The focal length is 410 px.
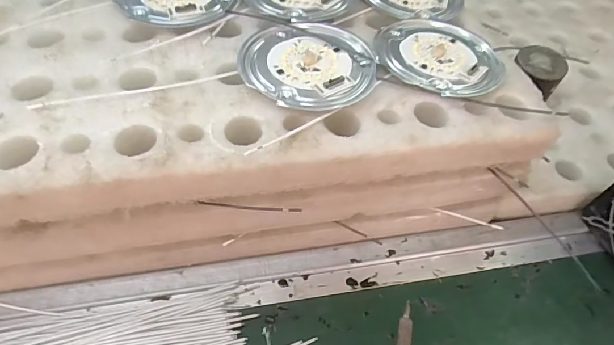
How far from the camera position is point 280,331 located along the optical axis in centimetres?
32.4

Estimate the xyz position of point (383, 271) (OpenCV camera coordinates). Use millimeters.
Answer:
(68, 87, 359)

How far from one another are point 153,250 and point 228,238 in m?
0.06

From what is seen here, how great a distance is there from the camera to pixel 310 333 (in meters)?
0.33

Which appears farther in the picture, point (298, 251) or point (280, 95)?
point (298, 251)

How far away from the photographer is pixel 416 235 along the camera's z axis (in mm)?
380

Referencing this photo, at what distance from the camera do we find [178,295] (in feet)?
1.09

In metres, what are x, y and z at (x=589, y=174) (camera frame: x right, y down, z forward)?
(0.279, 0.002, 0.404)

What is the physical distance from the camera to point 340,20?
36.6 centimetres

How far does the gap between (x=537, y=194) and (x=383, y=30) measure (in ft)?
0.69

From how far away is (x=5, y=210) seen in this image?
24.1 centimetres

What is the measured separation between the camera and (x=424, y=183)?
12.82 inches

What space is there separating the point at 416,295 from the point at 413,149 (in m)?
0.14

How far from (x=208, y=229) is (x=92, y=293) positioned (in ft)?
0.37

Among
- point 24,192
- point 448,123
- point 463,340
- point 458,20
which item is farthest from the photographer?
point 458,20

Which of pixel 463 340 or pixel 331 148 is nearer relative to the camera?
pixel 331 148

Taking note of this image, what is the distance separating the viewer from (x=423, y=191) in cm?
33.5

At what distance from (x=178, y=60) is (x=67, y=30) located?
0.10m

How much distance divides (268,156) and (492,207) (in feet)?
0.78

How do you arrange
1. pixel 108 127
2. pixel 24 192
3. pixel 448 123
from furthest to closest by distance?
1. pixel 448 123
2. pixel 108 127
3. pixel 24 192

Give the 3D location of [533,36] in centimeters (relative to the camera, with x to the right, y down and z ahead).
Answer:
(30.6, -18.4, 55.2)

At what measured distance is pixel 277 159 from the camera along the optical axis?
26.2cm

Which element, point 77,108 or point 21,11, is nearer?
point 77,108
